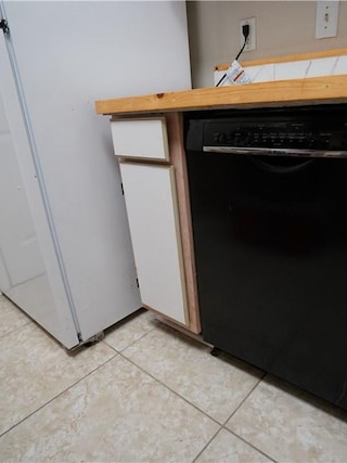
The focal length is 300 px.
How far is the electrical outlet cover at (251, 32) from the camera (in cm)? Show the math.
Opposite edges: (247, 18), (248, 51)
Actual size ≈ 12.7 cm
Size in the image = √((248 − 247)² + (51 − 18)²) = 33 px
Depth = focal length × actual size ÷ size in the image = 300 × 12.7 ÷ 33 = 115.5 cm
